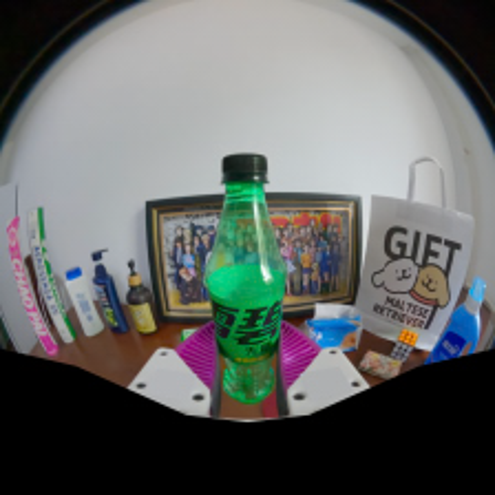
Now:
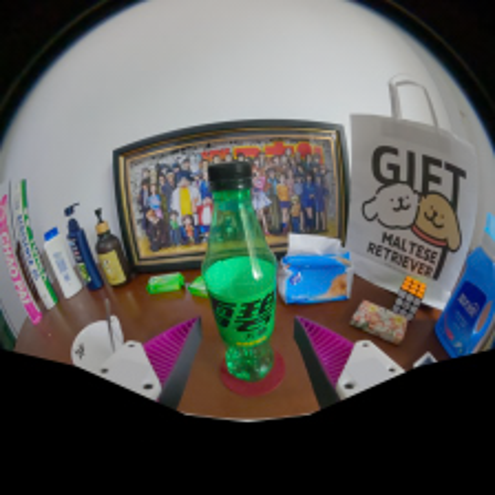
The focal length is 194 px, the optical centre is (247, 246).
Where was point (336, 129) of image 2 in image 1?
[354, 200]
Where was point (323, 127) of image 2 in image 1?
[343, 199]
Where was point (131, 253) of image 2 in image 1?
[160, 303]
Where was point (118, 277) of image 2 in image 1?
[149, 326]
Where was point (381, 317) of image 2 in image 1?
[381, 362]
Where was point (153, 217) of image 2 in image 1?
[186, 275]
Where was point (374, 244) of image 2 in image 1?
[379, 305]
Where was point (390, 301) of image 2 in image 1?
[388, 349]
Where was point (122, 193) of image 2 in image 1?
[155, 247]
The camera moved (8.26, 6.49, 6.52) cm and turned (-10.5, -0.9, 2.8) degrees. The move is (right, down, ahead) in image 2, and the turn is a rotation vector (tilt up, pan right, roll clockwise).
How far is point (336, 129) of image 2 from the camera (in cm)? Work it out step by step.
Match in image 1: (354, 200)
Lens distortion: too large to triangulate
Estimated depth ≈ 39.1 cm
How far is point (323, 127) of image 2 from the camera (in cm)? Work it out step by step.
Match in image 1: (343, 199)
Lens distortion: too large to triangulate
Estimated depth ≈ 39.1 cm
